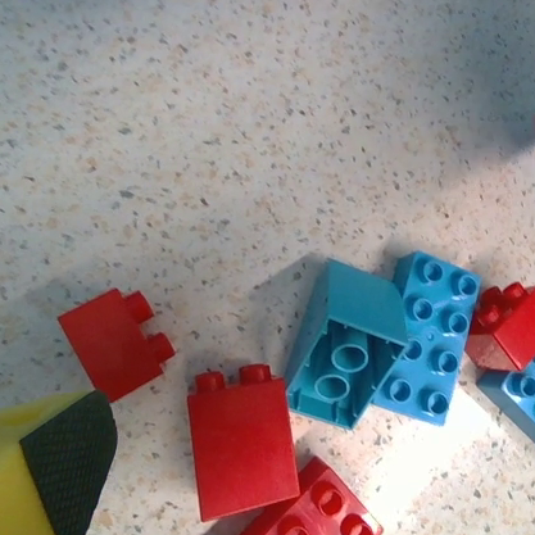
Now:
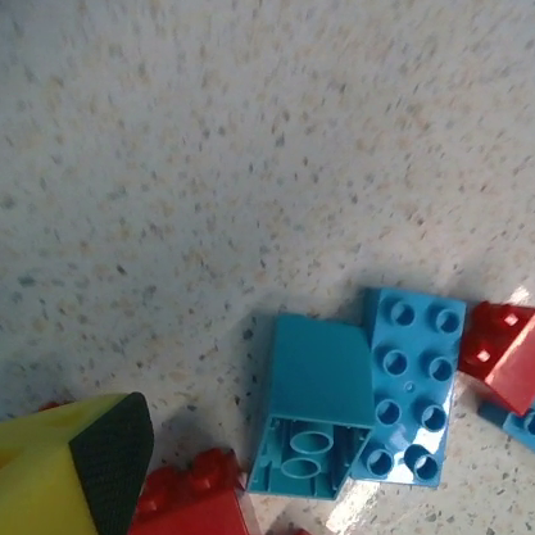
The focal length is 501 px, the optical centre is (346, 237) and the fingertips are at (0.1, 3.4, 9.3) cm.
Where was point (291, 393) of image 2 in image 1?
[343, 307]
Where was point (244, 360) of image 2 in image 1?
[291, 297]
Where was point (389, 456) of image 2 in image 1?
[409, 386]
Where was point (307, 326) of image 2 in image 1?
[352, 271]
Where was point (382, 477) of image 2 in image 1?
[402, 404]
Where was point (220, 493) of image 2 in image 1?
[273, 380]
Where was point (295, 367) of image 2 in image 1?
[345, 292]
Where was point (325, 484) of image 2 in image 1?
[345, 413]
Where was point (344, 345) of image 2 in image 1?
[383, 287]
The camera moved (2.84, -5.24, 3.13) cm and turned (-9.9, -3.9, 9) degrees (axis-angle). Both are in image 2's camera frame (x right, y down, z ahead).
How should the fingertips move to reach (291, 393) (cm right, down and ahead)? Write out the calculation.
Match in image 1: (343, 307)
Lens distortion: small
Corrected for the turn = (343, 307) rotated by (9.9, 3.9, -9) degrees = (381, 217)
Parallax in y = 217 - 393 = -176 px
Pixels from centre = 217 - 237 = -20 px
Depth = (focal length * move down - pixels from centre * move ahead) / parallax = (501 * (-5.24) - (-20) * 3.13) / (-176) = (-2625.24 - (-62.6)) / (-176) = -2562.64 / (-176) = 14.6 cm
Right of the camera = (x - centre x) * depth / focal length = (291 - 346) * 14.6 / 501 = -1.6 cm
Down from the camera = (y - centre y) * depth / focal length = (393 - 237) * 14.6 / 501 = 4.5 cm
From the fingertips = (right, down, depth) - fingertips = (-1.6, 4.5, 14.6) - (0.1, 3.4, 9.3) = (-1.7, 1.1, 5.3) cm
If I closed now, would that point be between the fingertips? no
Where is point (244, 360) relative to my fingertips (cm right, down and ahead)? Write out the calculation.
Match in image 1: (291, 297)
Lens distortion: small
Corrected for the turn = (291, 297) rotated by (9.9, 3.9, -9) degrees = (329, 215)
Parallax in y = 215 - 360 = -145 px
Pixels from centre = 215 - 237 = -22 px
Depth = (focal length * move down - pixels from centre * move ahead) / parallax = (501 * (-5.24) - (-22) * 3.13) / (-145) = (-2625.24 - (-68.86)) / (-145) = -2556.38 / (-145) = 17.6 cm
Right of the camera = (x - centre x) * depth / focal length = (244 - 346) * 17.6 / 501 = -3.6 cm
Down from the camera = (y - centre y) * depth / focal length = (360 - 237) * 17.6 / 501 = 4.3 cm
From the fingertips = (right, down, depth) - fingertips = (-3.6, 4.3, 17.6) - (0.1, 3.4, 9.3) = (-3.7, 0.9, 8.3) cm
If I closed now, would that point be between the fingertips? no
